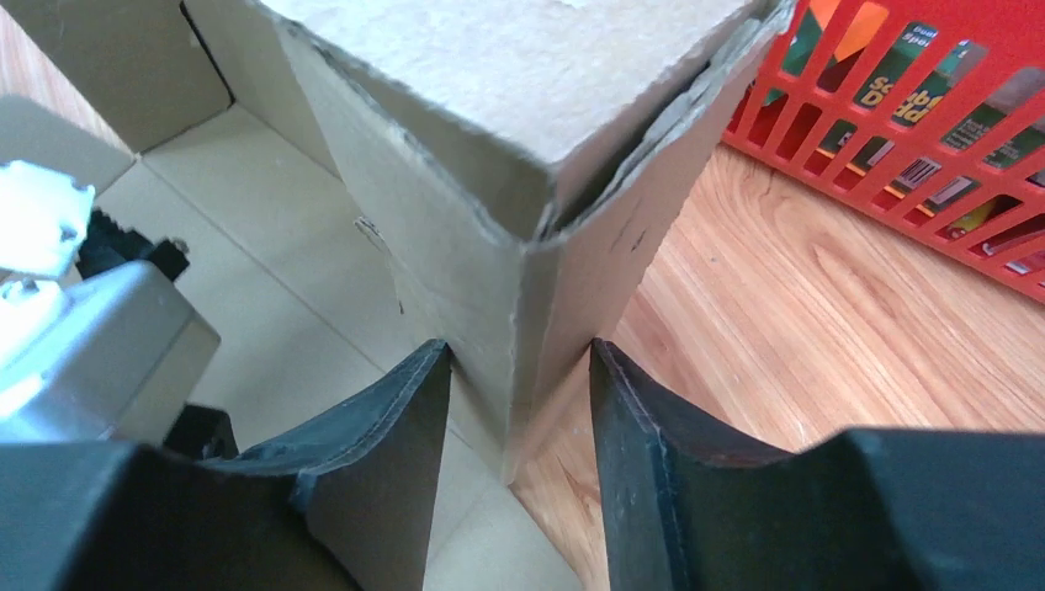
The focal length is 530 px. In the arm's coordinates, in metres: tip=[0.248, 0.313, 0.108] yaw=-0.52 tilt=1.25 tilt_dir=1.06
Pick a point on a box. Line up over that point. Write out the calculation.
Box: at (513, 122)
Going straight down, the gripper lands at: (496, 356)
Offset right in the picture ~ 0.011 m
Offset up in the picture ~ 0.001 m
Picture right, in the arm's axes = (cos(yaw), sin(yaw)) = (cos(-0.52), sin(-0.52)) = (0.868, -0.497)
Picture up, in the arm's axes = (-sin(yaw), cos(yaw)) = (0.497, 0.868)
Move = offset right * picture right + offset up * picture up = 0.011 * (0.868, -0.497) + 0.001 * (0.497, 0.868) = (0.010, -0.005) m
Target = tip + move = (0.248, 0.313) + (0.010, -0.005) = (0.258, 0.308) m
Length of the move = sqrt(0.010**2 + (-0.005)**2) = 0.011 m
Already lined up (within 0.02 m)? 0.011 < 0.02, so yes
